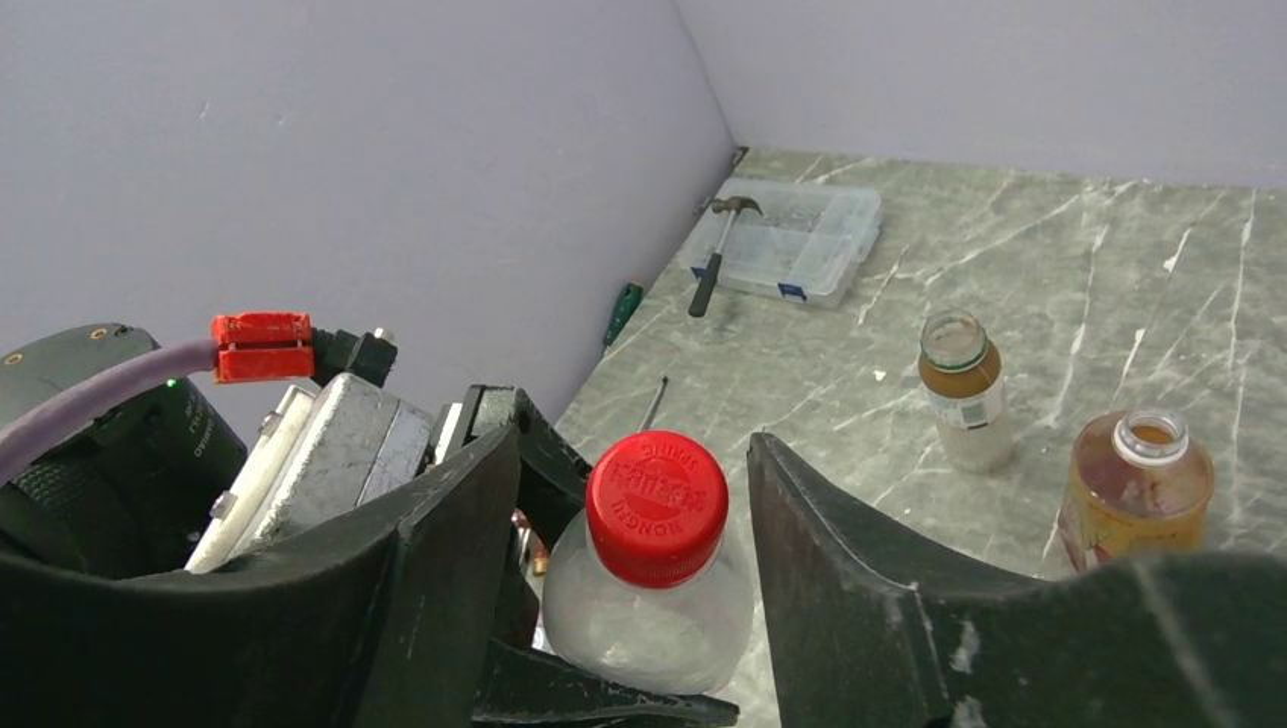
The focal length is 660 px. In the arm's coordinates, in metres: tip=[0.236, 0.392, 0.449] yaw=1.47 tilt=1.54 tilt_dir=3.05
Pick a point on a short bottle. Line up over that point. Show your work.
Short bottle: at (663, 516)
Spot straight below the gripper: (638, 451)
Offset right in the image ≈ 0.003 m
Offset up in the image ≈ -0.015 m
Image right, in the arm's axes = (cos(yaw), sin(yaw)) = (cos(1.47), sin(1.47)) = (0.101, 0.995)
Image up, in the arm's axes = (-sin(yaw), cos(yaw)) = (-0.995, 0.101)
Move = offset right × image right + offset up × image up = 0.003 × (0.101, 0.995) + (-0.015) × (-0.995, 0.101) = (0.015, 0.001) m
New position = tip + move = (0.236, 0.392) + (0.015, 0.001) = (0.251, 0.393) m
Length of the move = √(0.015² + 0.001²) = 0.015 m
Already lined up (within 0.02 m)? 0.015 < 0.02, so yes
